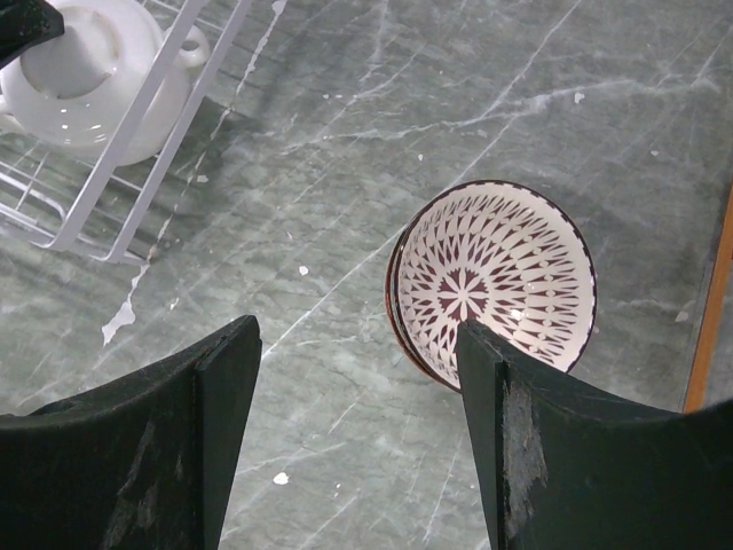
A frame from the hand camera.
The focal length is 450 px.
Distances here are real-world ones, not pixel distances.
The distance of point (115, 150) from point (526, 77) is about 31.3cm.
In this image, the depth of point (644, 252) is roughly 35.7cm.
The estimated depth of point (483, 394) from the camera is 10.9cm.
